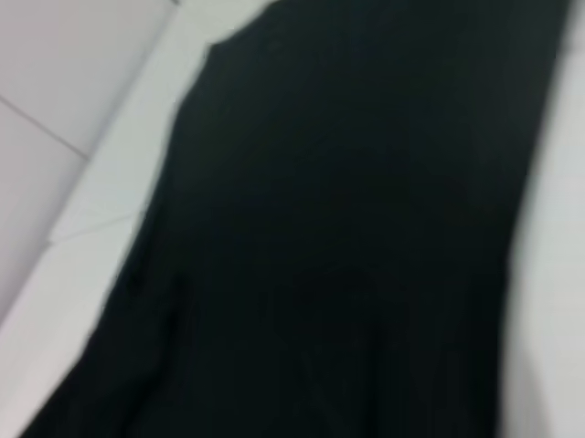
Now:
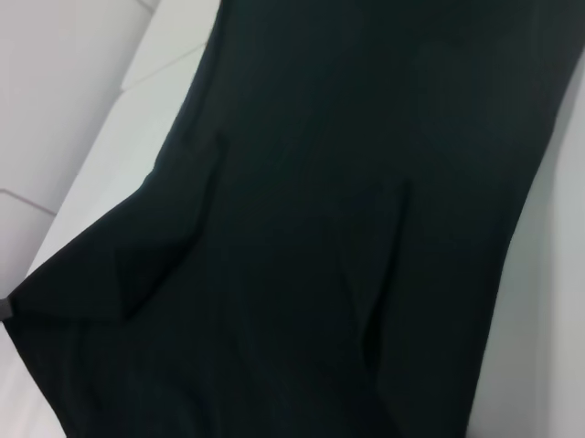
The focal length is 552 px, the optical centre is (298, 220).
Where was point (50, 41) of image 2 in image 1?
out of view
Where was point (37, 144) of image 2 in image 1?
out of view
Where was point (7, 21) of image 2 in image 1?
out of view
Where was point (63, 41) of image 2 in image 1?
out of view
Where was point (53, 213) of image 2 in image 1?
out of view
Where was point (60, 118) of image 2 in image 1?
out of view
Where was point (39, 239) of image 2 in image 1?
out of view
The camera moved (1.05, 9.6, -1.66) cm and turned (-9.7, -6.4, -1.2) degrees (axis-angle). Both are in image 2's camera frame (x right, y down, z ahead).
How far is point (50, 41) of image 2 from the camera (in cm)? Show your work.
Same point in image 1: out of view, so can't triangulate
Depth ≈ 89.4 cm
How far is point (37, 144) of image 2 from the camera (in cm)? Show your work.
Same point in image 1: out of view, so can't triangulate
Depth ≈ 89.1 cm
